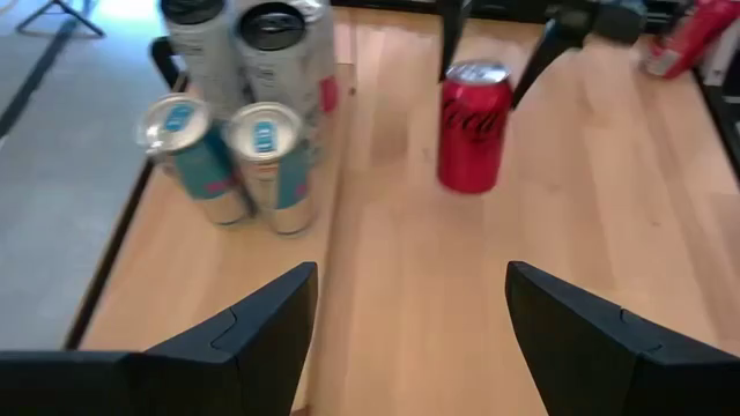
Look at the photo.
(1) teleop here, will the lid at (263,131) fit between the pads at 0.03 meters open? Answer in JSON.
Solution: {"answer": false}
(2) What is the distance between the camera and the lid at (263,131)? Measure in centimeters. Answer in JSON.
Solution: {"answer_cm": 26.4}
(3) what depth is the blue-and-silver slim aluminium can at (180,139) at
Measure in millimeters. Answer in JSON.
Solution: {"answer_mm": 261}
